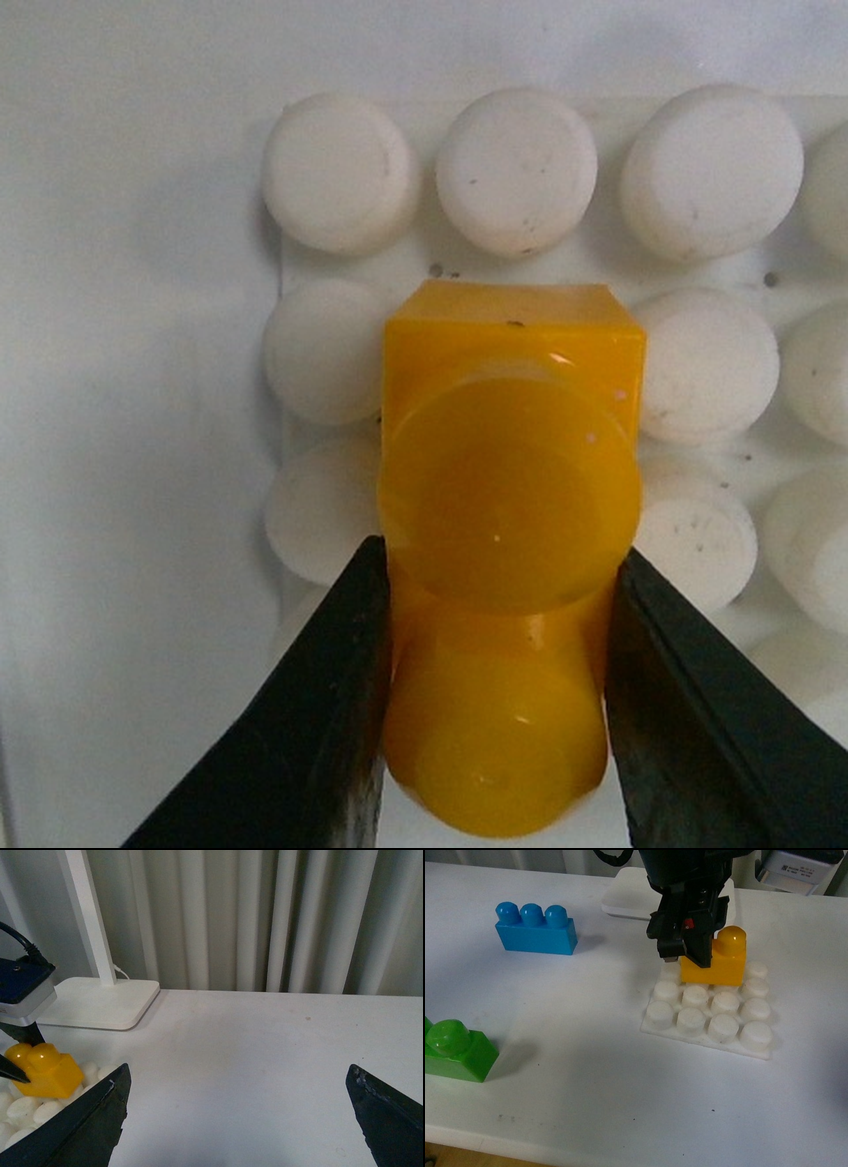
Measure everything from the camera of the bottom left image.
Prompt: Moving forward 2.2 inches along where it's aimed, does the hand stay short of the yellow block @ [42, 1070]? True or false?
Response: True

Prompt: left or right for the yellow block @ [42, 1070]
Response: Left

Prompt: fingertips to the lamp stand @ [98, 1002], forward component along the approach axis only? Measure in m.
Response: 0.335 meters

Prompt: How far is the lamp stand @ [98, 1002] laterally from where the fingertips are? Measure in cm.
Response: Left by 20.9 centimeters

